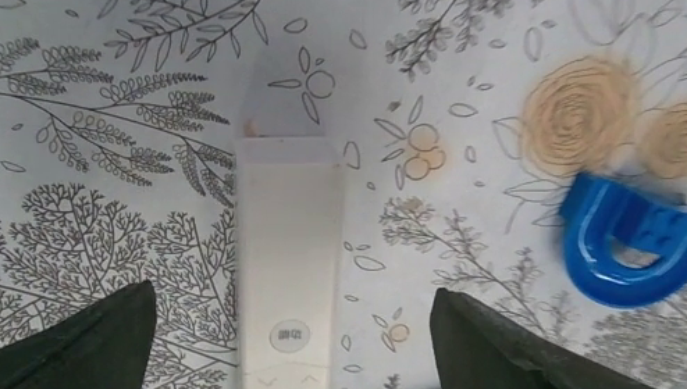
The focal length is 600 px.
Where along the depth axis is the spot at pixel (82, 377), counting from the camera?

0.102 meters

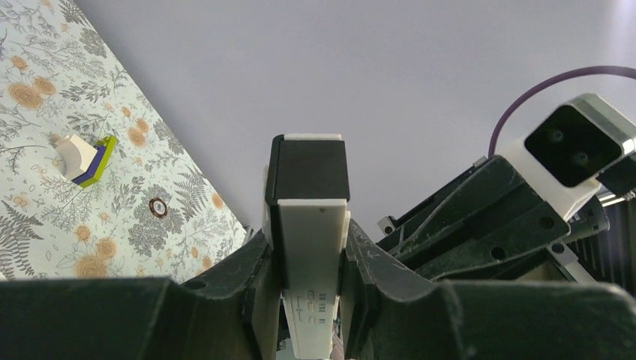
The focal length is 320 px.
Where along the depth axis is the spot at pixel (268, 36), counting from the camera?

0.657 meters

